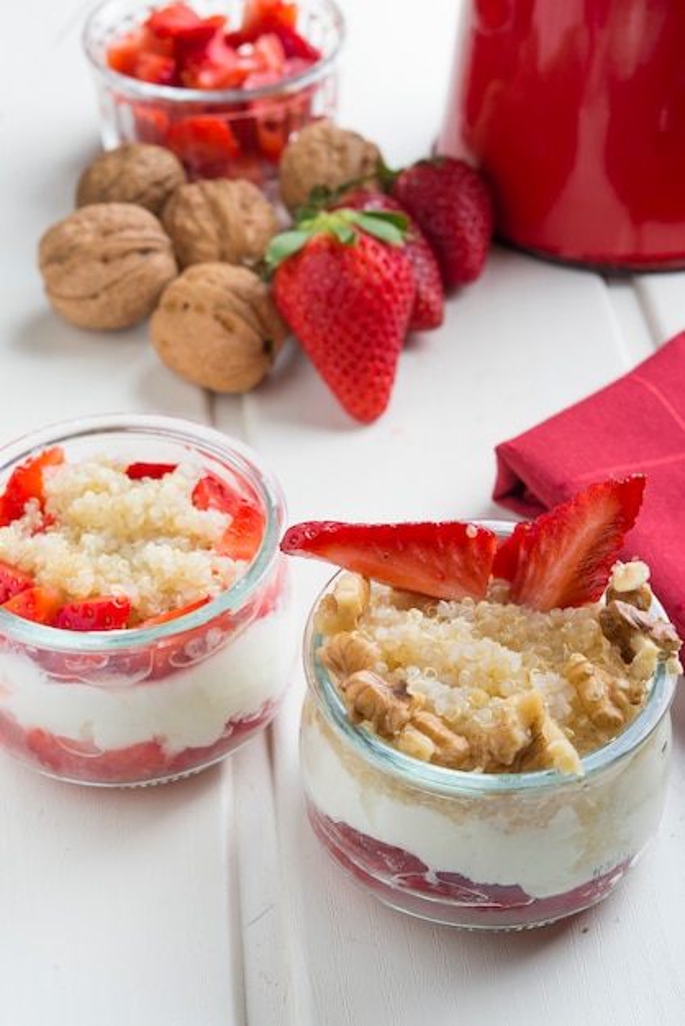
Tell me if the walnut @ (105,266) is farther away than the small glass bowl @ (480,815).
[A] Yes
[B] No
[A] Yes
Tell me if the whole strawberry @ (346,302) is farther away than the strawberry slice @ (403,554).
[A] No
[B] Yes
[B] Yes
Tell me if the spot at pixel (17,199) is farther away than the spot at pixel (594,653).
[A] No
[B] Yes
[B] Yes
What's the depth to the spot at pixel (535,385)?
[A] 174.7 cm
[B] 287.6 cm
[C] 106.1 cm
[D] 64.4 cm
[D] 64.4 cm
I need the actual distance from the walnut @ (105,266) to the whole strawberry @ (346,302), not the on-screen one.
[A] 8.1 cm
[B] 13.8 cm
[A] 8.1 cm
